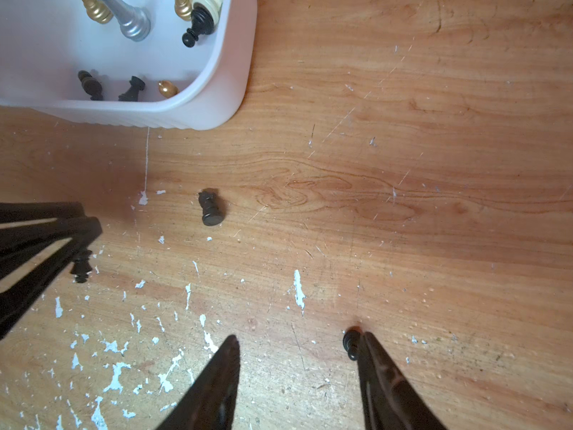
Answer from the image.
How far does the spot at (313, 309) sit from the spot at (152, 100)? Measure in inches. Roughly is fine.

About 10 in

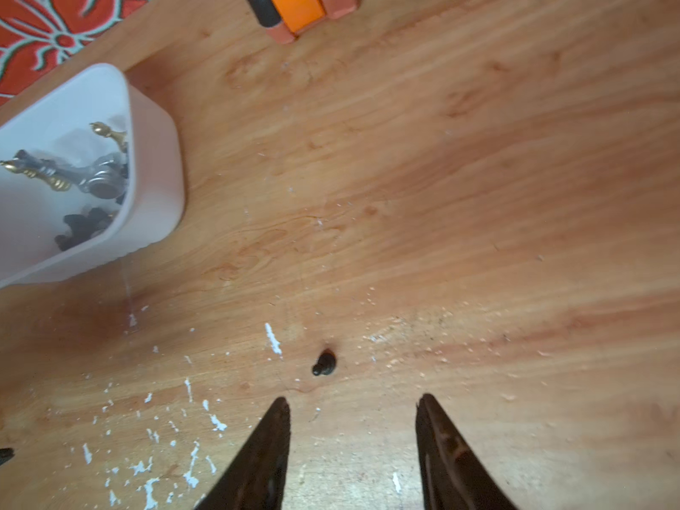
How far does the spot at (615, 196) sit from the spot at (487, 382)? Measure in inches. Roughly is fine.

About 6 in

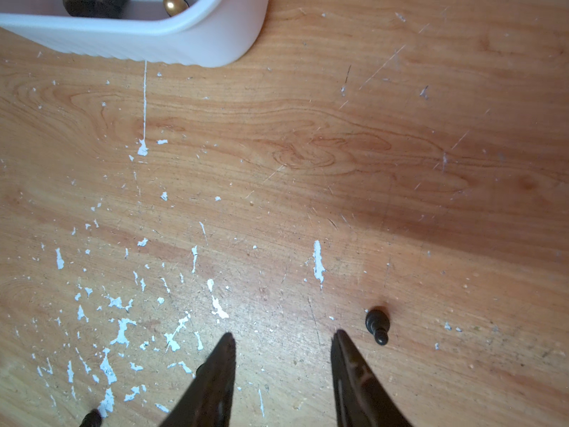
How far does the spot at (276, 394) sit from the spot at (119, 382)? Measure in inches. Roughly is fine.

About 6 in

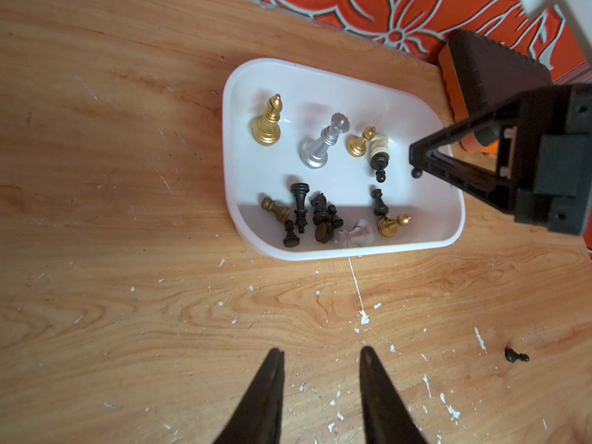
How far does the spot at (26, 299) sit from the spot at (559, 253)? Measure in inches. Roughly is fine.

About 27 in

